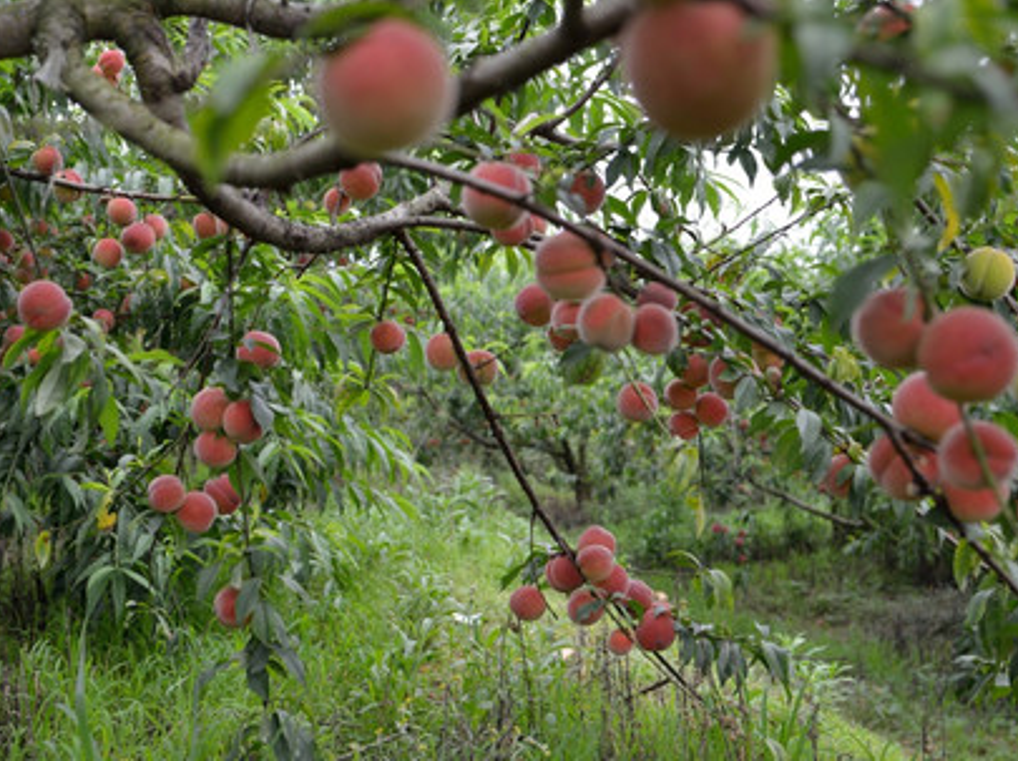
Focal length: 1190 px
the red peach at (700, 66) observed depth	52.2 cm
